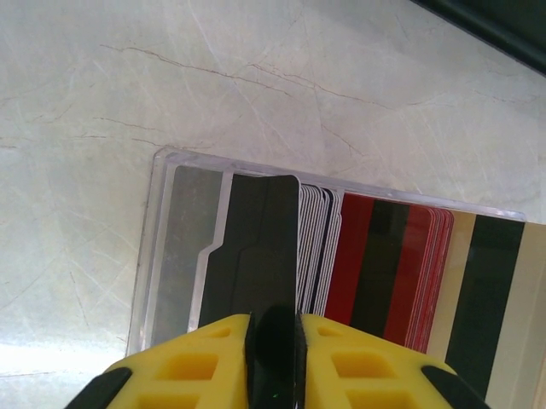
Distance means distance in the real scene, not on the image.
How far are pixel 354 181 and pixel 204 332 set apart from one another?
108mm

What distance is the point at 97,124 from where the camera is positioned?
0.392 feet

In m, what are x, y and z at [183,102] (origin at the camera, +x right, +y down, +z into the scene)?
(-0.033, -0.040, 0.129)

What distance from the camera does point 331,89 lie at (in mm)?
150

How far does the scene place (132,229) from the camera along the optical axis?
0.421 feet

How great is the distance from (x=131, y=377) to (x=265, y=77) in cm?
11.8

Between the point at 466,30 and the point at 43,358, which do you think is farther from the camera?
the point at 466,30

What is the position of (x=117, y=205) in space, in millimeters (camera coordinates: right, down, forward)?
(-57, 0, 125)

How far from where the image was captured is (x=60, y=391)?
0.414 feet

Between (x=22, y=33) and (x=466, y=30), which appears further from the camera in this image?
(x=466, y=30)

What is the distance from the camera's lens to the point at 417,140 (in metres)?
0.17

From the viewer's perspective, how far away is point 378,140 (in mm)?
163

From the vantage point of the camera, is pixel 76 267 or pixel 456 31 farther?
pixel 456 31

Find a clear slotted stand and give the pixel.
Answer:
[171, 255]

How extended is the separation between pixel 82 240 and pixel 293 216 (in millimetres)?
84

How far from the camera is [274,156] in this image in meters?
0.14

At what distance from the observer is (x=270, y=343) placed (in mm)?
83

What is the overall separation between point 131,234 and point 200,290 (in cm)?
3.7
